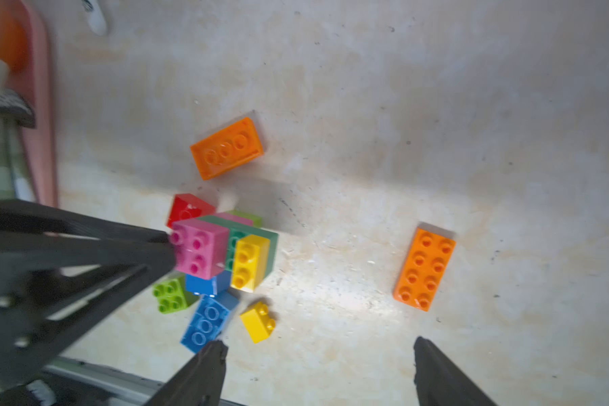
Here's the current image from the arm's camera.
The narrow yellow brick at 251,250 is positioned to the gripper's left.
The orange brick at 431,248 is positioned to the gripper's right.
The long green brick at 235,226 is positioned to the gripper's left.
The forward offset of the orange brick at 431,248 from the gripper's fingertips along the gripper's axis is 0.099 meters.
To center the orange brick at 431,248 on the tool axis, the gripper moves 0.093 meters to the right and 0.022 meters down.
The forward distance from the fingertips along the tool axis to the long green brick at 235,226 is 0.088 meters.
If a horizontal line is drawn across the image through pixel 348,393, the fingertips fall above it.
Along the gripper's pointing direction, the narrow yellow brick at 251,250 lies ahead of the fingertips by 0.060 meters.
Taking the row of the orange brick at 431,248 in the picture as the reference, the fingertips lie below it.
